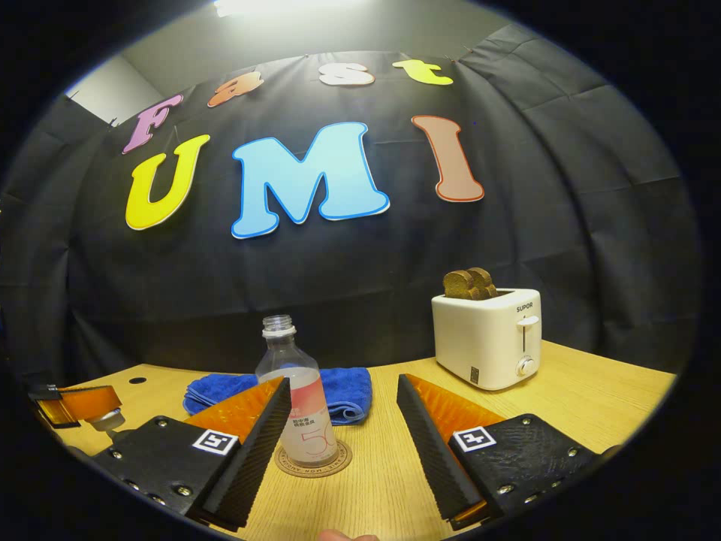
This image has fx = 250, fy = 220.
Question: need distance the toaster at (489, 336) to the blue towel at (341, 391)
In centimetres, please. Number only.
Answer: 22.3

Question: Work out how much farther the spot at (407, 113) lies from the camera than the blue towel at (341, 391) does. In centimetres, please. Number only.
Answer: 24.7

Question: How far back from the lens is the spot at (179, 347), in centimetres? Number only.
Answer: 46.5

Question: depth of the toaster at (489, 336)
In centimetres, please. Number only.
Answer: 28.8

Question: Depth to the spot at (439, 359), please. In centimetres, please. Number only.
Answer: 44.3

